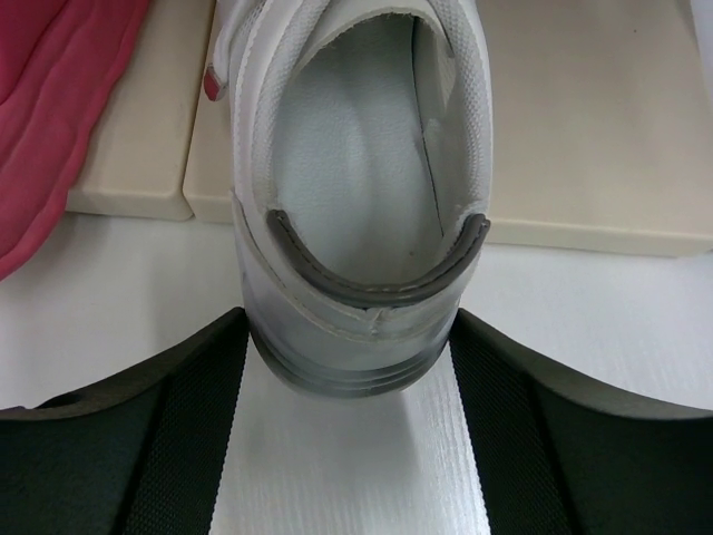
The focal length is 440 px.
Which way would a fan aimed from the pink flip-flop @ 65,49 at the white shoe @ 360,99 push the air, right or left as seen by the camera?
Right
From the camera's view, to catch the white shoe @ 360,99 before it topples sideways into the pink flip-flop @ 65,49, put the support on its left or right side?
Left
